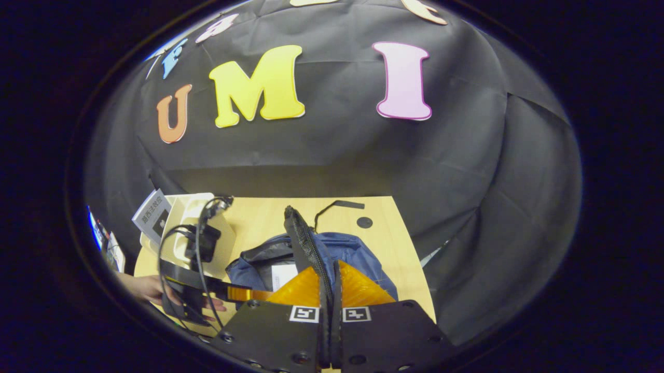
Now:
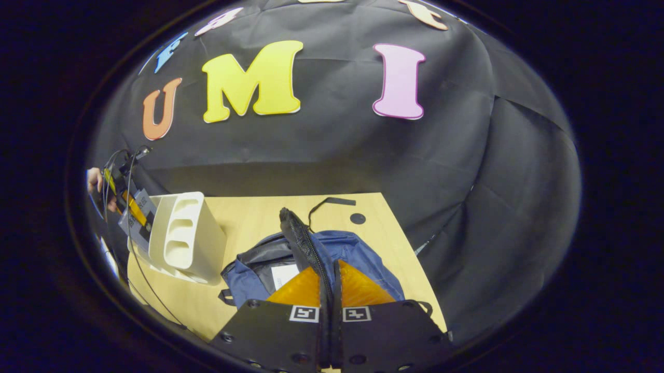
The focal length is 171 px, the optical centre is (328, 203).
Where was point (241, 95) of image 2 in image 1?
[248, 101]
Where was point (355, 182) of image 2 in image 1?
[365, 185]
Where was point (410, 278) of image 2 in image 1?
[410, 284]
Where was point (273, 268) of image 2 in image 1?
[273, 266]
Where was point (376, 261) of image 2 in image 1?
[375, 266]
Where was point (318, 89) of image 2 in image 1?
[321, 92]
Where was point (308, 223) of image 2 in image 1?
[314, 225]
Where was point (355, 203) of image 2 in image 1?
[363, 206]
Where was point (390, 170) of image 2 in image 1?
[400, 173]
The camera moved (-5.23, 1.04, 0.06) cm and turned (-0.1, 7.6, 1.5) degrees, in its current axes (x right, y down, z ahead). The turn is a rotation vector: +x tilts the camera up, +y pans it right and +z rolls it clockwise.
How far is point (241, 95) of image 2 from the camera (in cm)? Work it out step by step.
Same point in image 1: (248, 101)
Lens distortion: too large to triangulate
Depth ≈ 38.3 cm
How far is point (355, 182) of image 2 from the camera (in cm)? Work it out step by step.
Same point in image 1: (365, 185)
Lens distortion: small
Corrected for the turn = (365, 185) rotated by (0.1, -7.6, -1.5) degrees = (341, 184)
Shift in x = 341 − 355 = -14 px
Pixels from centre = 341 − 328 = 13 px
Depth = (focal length × move right − pixels from centre × move ahead) ÷ shift = (171 × (-5.23) − 13 × 0.06) ÷ (-14) = (-894.33 − 0.78) ÷ (-14) = -895.11 ÷ (-14) = 63.9 cm
